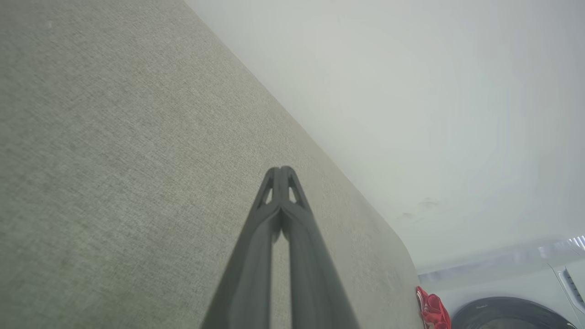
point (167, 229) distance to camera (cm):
17
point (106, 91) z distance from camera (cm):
18
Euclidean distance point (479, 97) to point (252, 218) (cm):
74
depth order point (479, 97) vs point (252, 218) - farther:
point (479, 97)
